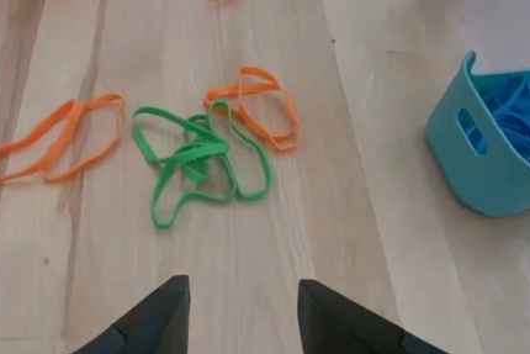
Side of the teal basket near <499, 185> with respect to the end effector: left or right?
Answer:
right
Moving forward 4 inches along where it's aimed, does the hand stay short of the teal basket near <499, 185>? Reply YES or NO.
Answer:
YES
